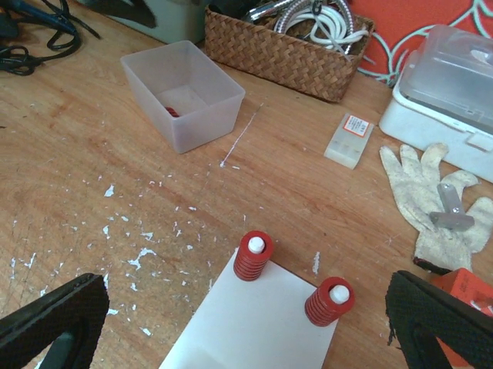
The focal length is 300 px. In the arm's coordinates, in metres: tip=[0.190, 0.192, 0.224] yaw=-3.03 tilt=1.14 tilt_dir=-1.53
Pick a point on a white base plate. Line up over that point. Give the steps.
White base plate: at (249, 324)
Where the gripper would land: (213, 367)
Gap right in the picture ≈ 0.030 m
Gap up in the picture ≈ 0.033 m
Picture right, in the arm's axes = (cos(yaw), sin(yaw)) = (cos(-3.03), sin(-3.03)) = (-0.994, -0.111)
Picture up, in the arm's axes = (-sin(yaw), cos(yaw)) = (0.111, -0.994)
Move = gap right · picture right + gap up · picture up = 0.030 · (-0.994, -0.111) + 0.033 · (0.111, -0.994) = (-0.026, -0.036) m
New position = tip + move = (0.190, 0.192) + (-0.026, -0.036) = (0.164, 0.156) m
Length of the move = √((-0.026)² + (-0.036)²) = 0.044 m
Already lined up (within 0.02 m)? 0.044 ≥ 0.02, so no
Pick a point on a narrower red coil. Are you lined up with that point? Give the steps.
Narrower red coil: at (249, 265)
Where the gripper would land: (213, 367)
Gap right in the picture ≈ 0.024 m
Gap up in the picture ≈ 0.074 m
Picture right, in the arm's axes = (cos(yaw), sin(yaw)) = (cos(-3.03), sin(-3.03)) = (-0.994, -0.111)
Picture up, in the arm's axes = (-sin(yaw), cos(yaw)) = (0.111, -0.994)
Move = gap right · picture right + gap up · picture up = 0.024 · (-0.994, -0.111) + 0.074 · (0.111, -0.994) = (-0.016, -0.076) m
New position = tip + move = (0.190, 0.192) + (-0.016, -0.076) = (0.174, 0.116) m
Length of the move = √((-0.016)² + (-0.076)²) = 0.078 m
Lined up (within 0.02 m)? 0.078 ≥ 0.02, so no
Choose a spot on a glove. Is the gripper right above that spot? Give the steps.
Glove: at (447, 249)
Where the gripper would land: (213, 367)
Gap right in the picture ≈ 0.274 m
Gap up in the picture ≈ 0.127 m
Picture right, in the arm's axes = (cos(yaw), sin(yaw)) = (cos(-3.03), sin(-3.03)) = (-0.994, -0.111)
Picture up, in the arm's axes = (-sin(yaw), cos(yaw)) = (0.111, -0.994)
Move = gap right · picture right + gap up · picture up = 0.274 · (-0.994, -0.111) + 0.127 · (0.111, -0.994) = (-0.258, -0.157) m
New position = tip + move = (0.190, 0.192) + (-0.258, -0.157) = (-0.068, 0.035) m
Length of the move = √((-0.258)² + (-0.157)²) = 0.302 m
Lined up (within 0.02 m)? 0.302 ≥ 0.02, so no
